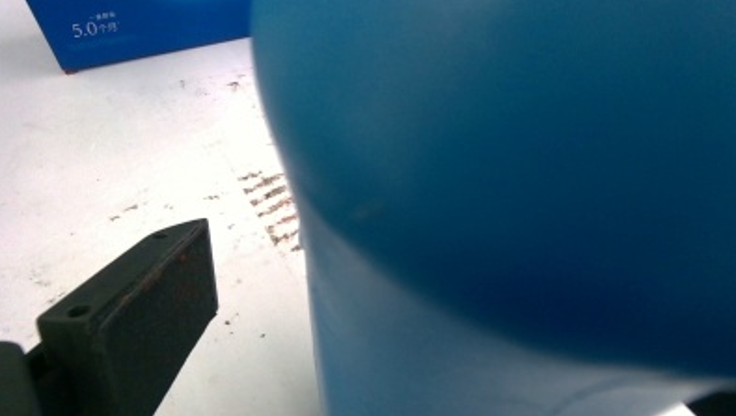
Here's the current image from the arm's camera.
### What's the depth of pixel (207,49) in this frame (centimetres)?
roughly 37.2 cm

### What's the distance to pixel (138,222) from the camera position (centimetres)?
roughly 22.4 cm

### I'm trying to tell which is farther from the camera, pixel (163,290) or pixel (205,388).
pixel (205,388)

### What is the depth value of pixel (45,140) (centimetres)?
roughly 26.9 cm

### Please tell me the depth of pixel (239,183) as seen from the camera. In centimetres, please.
roughly 24.9 cm

